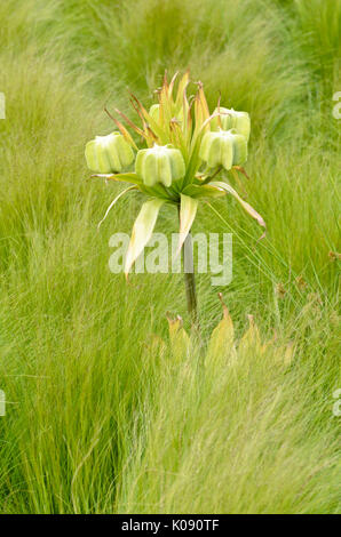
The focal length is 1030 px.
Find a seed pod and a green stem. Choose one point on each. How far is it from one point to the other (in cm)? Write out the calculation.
Seed pod: pixel (159, 165), depth ≈ 58.6 cm
Green stem: pixel (190, 280), depth ≈ 65.1 cm
Difference across the image ≈ 6.9 cm
Depth difference = 65.1 - 58.6 = 6.5 cm
Straight-line distance = √(difference across the image² + depth difference²) = √(6.9² + 6.5²) = 9.5 cm
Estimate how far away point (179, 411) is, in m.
0.631
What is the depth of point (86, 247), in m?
0.802
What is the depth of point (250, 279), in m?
0.860
